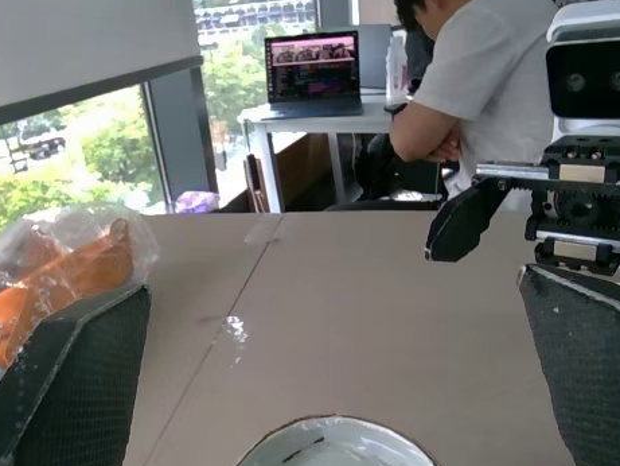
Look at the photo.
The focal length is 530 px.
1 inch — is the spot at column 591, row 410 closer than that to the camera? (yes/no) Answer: No
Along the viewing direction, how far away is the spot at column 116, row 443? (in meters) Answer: Roughly 0.076 meters
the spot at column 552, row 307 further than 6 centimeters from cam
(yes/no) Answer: Yes
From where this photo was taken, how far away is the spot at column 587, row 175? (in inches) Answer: Roughly 8.8 inches
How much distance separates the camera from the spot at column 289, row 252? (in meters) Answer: Roughly 0.609 meters
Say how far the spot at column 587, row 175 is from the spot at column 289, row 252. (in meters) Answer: Roughly 0.411 meters
